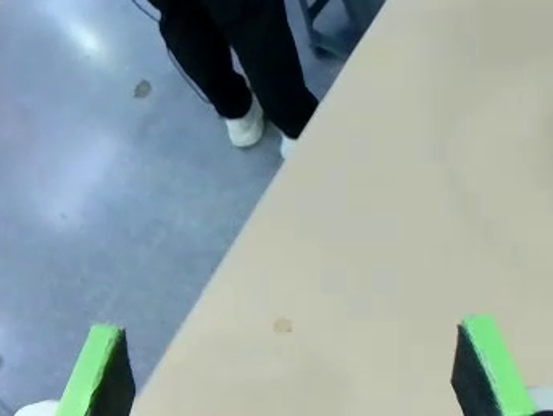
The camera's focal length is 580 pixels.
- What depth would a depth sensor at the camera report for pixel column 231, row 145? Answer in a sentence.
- Pixel column 231, row 145 appears at a camera distance of 6.2 feet.
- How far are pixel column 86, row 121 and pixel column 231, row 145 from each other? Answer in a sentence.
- The actual distance between pixel column 86, row 121 and pixel column 231, row 145 is close to 2.3 feet.
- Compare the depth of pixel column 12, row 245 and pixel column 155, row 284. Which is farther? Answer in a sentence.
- Of pixel column 12, row 245 and pixel column 155, row 284, the one farther from the camera is pixel column 12, row 245.
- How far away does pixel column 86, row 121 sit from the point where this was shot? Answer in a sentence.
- The range from the camera to pixel column 86, row 121 is 7.3 feet.
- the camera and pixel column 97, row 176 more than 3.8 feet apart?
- Yep
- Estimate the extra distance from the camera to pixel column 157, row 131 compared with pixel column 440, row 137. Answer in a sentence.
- Pixel column 157, row 131 is more remote from the camera than pixel column 440, row 137 by 4.7 feet.
